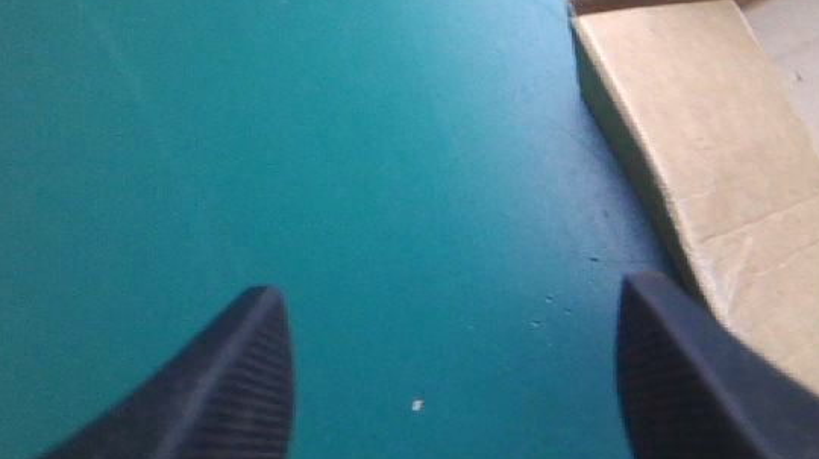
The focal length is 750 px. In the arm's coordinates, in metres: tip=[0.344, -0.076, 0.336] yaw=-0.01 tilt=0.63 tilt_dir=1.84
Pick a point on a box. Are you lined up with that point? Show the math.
Box: at (737, 191)
Going straight down, the gripper lands at: (557, 322)
Offset right in the picture ≈ 0.076 m
Offset up in the picture ≈ 0.047 m
Picture right, in the arm's axes = (cos(yaw), sin(yaw)) = (cos(-0.01), sin(-0.01)) = (1.000, -0.010)
Picture up, in the arm's axes = (-sin(yaw), cos(yaw)) = (0.010, 1.000)
Move = offset right × picture right + offset up × picture up = 0.076 × (1.000, -0.010) + 0.047 × (0.010, 1.000) = (0.076, 0.046) m
Goal = tip + move = (0.344, -0.076) + (0.076, 0.046) = (0.420, -0.030) m
Distance to move = √(0.076² + 0.046²) = 0.089 m
Lined up (within 0.02 m)? 0.089 ≥ 0.02, so no
